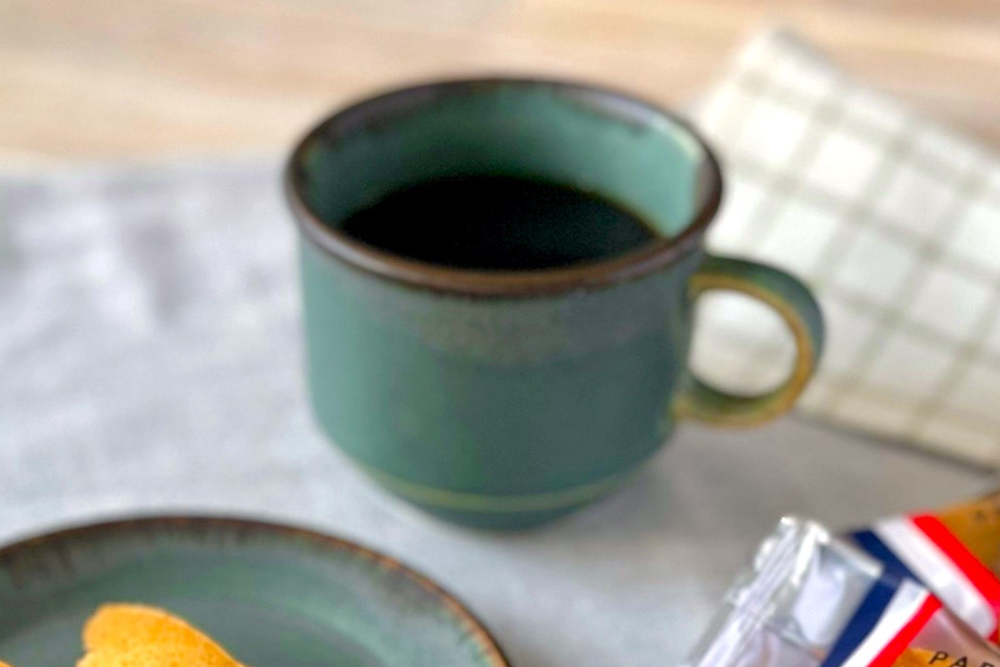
Q: From this photo, how wide is the teal ceramic mug? Roughly is fine. Tell me briefly.
A: About 11 cm across.
Q: At what distance from the camera does the teal ceramic mug appear? Roughly is fine. Tell me briefly.
A: Maybe 46 cm.
